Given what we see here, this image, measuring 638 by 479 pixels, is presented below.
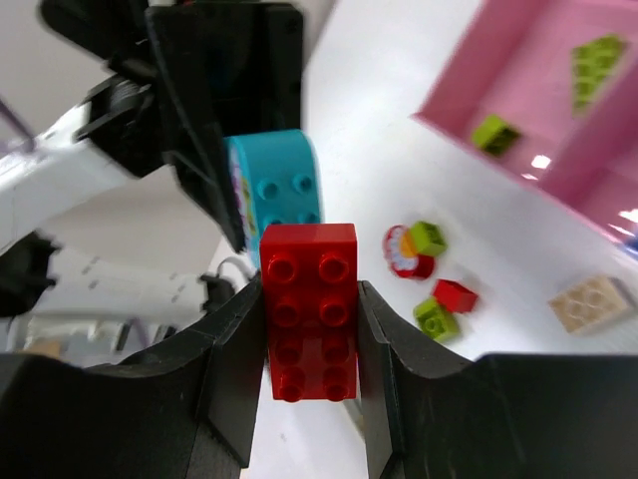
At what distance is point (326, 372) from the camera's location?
0.449 ft

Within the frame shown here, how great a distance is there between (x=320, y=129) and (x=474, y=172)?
321 millimetres

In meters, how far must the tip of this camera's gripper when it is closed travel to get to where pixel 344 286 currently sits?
0.03

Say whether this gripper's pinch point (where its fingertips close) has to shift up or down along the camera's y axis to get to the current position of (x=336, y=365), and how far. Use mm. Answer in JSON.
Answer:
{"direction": "down", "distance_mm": 26}

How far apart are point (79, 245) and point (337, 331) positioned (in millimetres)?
784

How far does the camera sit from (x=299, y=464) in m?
0.55

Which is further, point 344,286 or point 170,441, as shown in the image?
point 344,286

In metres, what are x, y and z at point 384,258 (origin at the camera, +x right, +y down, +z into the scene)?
(0.071, 0.028, 0.493)

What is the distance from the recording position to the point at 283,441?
58.9cm

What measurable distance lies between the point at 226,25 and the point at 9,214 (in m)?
0.26

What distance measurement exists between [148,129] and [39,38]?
447mm

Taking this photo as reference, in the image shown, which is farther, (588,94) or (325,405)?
(325,405)

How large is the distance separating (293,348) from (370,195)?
41.9cm

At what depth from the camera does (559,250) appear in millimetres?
332

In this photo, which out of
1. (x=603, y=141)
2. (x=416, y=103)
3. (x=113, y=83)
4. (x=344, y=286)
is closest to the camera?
(x=344, y=286)

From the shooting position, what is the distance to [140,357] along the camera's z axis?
0.242ft

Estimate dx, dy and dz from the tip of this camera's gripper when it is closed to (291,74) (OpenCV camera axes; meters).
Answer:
(-0.015, -0.111, 0.071)

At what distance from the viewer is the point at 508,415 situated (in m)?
0.03

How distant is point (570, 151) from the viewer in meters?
0.28

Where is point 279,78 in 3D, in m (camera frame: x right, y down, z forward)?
(-0.027, -0.088, 0.217)

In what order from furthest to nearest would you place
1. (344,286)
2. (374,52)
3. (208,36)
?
(374,52), (208,36), (344,286)

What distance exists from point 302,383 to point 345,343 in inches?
0.86

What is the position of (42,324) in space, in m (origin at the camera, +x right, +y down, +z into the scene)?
(-0.525, 0.162, 0.711)

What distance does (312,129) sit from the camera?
68.0 centimetres

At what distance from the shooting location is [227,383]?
8.6cm

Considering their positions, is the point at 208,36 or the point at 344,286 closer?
the point at 344,286

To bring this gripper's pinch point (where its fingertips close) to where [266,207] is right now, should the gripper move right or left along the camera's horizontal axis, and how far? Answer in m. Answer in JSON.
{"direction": "left", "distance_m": 0.021}
